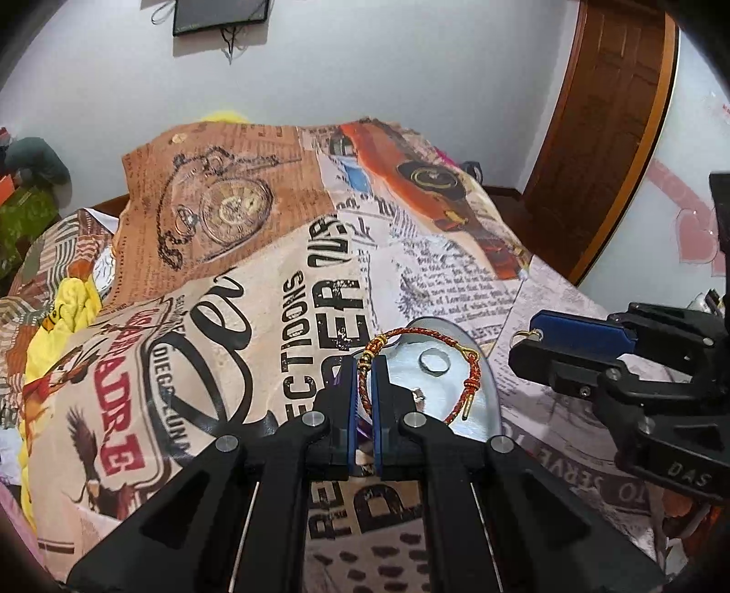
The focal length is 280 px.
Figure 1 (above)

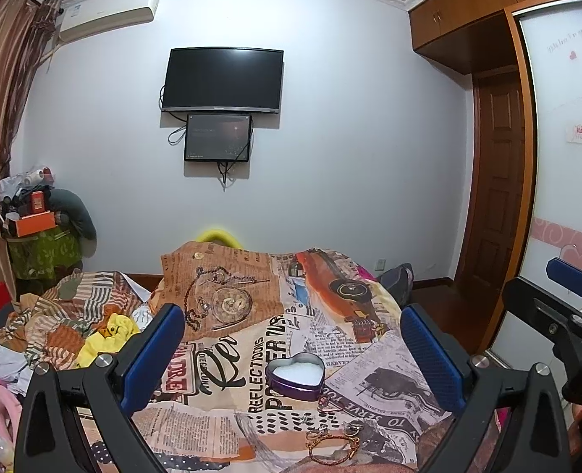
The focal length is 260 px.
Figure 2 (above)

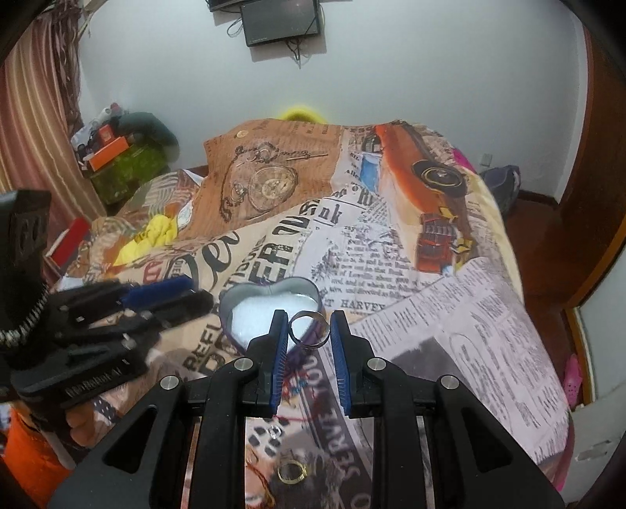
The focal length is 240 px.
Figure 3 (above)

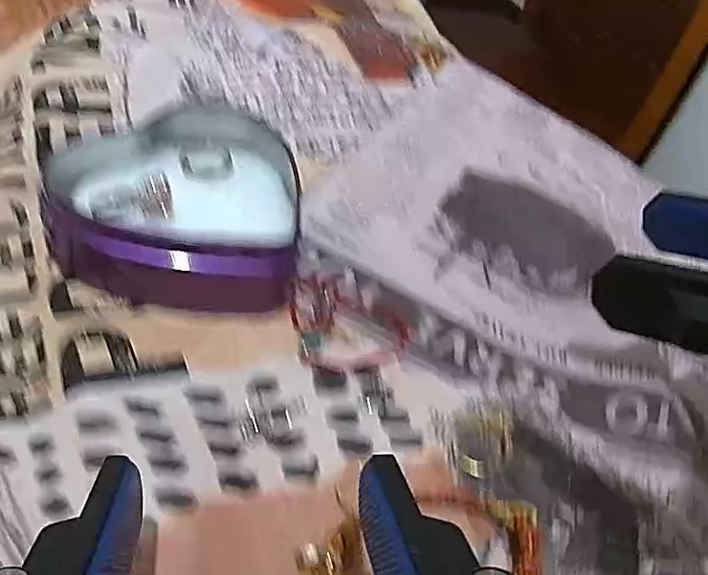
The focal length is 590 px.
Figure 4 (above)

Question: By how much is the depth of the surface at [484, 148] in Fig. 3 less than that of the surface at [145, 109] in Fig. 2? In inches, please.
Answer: 7.7

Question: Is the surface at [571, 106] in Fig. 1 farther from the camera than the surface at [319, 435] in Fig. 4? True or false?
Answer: True.

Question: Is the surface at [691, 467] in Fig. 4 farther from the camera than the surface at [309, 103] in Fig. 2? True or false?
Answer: False.

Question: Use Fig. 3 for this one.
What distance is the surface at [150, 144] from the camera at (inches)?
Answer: 50.4

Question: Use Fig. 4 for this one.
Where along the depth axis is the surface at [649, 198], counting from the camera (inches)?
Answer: 13.6

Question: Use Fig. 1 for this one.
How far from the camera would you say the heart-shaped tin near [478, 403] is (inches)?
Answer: 5.8

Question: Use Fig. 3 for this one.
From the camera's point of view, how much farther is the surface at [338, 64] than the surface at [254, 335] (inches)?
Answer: 29.9

